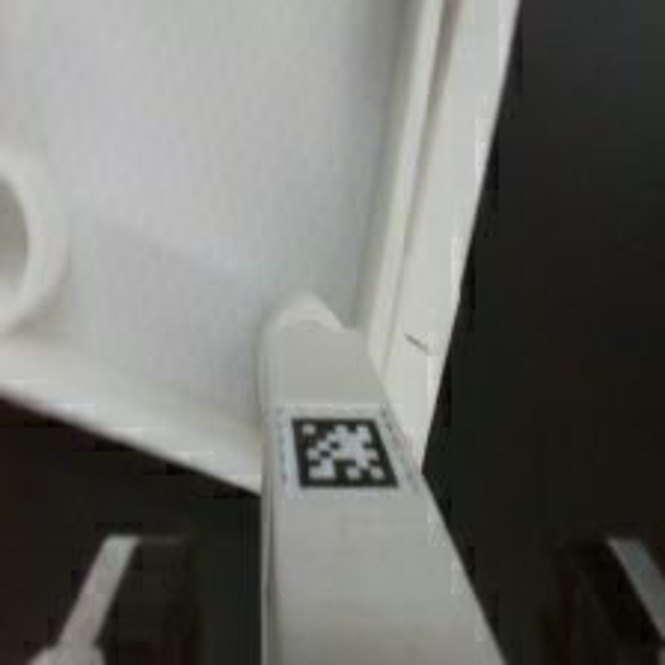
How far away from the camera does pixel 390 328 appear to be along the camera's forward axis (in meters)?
0.169

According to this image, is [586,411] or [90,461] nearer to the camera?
[90,461]

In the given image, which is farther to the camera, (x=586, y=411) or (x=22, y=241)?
(x=586, y=411)

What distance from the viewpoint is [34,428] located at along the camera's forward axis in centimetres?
17.3

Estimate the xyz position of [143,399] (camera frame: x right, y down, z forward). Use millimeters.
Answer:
(-67, 14, 163)

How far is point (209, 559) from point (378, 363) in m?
0.084

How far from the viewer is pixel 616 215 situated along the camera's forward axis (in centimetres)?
21.6

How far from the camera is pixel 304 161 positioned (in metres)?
0.185

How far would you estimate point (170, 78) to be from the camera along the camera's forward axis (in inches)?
6.79

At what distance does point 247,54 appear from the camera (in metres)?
0.177

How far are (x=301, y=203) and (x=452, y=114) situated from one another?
60 mm

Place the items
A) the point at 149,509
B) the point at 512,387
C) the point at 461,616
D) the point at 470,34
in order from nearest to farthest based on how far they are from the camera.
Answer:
the point at 461,616, the point at 470,34, the point at 149,509, the point at 512,387

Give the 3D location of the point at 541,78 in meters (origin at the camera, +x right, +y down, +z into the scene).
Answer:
(0.088, -0.060, 0.203)

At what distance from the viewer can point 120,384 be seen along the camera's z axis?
0.540 feet

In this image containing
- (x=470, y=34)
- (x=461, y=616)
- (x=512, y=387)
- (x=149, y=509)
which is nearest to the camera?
(x=461, y=616)

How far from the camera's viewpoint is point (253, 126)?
0.590ft

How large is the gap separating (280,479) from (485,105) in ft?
0.381

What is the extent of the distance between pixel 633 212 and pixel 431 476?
117 millimetres

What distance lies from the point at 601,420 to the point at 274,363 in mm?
173

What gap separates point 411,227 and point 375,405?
0.061 metres

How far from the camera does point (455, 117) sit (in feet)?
0.544

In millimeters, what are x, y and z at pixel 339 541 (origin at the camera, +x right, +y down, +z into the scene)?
(0, 21, 81)
